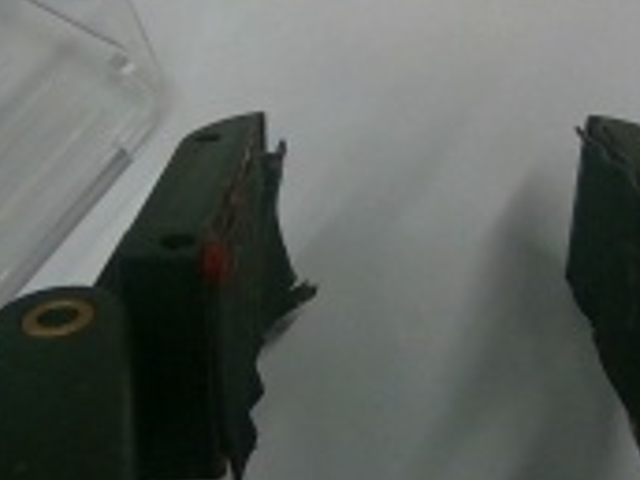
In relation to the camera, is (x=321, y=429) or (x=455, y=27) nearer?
(x=321, y=429)

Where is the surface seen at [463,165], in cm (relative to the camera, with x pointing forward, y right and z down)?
(11.9, 2.1, -1.1)

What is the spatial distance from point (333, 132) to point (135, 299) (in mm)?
62

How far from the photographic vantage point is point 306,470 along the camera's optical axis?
0.341ft

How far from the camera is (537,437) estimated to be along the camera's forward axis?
0.102 metres

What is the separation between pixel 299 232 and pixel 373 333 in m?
0.018

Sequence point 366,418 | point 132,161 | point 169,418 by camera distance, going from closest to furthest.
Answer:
point 169,418, point 366,418, point 132,161

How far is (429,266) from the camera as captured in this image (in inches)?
4.45

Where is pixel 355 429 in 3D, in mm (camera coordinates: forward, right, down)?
(105, 5, 24)

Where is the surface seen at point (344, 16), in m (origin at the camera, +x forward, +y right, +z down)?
(0.133, 0.004, -0.038)

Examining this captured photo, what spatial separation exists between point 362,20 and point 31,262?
2.53 inches

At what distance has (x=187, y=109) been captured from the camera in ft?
0.422

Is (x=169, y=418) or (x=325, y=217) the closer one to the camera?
(x=169, y=418)

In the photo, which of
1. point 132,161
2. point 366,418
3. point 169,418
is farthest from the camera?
point 132,161

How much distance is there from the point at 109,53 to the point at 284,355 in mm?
60

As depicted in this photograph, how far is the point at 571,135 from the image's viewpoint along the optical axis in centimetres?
11.9

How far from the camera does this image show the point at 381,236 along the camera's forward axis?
0.116 metres

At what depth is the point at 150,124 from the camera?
0.414 feet

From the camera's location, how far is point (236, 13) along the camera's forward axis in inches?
5.35

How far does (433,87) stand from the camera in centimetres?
12.5

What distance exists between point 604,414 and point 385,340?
0.029m

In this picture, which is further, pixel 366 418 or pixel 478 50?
pixel 478 50
